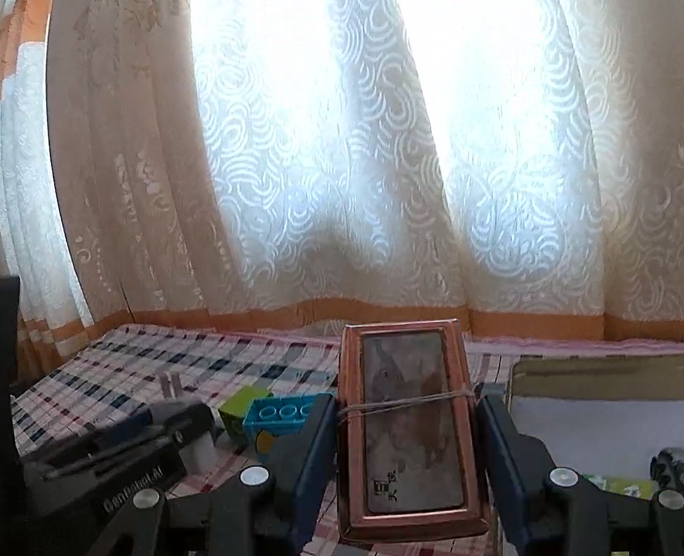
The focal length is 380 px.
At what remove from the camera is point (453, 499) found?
0.082 metres

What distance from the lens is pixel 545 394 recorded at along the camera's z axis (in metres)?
0.239

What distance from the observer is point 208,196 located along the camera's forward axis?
0.438 m

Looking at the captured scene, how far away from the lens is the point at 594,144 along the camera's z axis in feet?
0.859

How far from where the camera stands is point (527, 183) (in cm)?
29.1

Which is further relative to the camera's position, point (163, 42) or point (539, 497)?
point (163, 42)

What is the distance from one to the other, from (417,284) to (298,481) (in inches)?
12.69

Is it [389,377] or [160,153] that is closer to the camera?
[389,377]

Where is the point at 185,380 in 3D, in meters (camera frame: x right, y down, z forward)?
(-0.187, 0.115, 0.405)

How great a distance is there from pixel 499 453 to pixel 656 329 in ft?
1.125

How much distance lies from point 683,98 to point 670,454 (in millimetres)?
291

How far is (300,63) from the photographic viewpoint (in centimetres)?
37.3

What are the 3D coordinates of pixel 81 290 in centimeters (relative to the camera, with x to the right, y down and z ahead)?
(-52.3, 1.4, 62.1)

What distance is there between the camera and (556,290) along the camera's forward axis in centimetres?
31.9

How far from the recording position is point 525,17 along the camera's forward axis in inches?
9.21

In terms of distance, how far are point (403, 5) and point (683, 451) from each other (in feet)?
1.349
